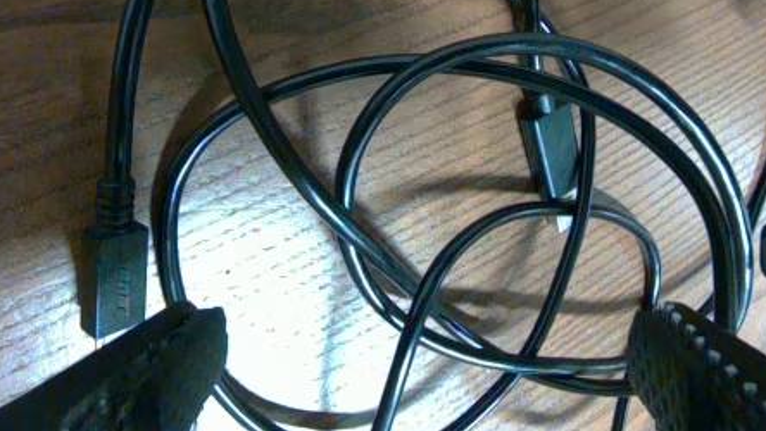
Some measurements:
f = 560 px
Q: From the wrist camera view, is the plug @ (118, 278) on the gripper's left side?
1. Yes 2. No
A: 1
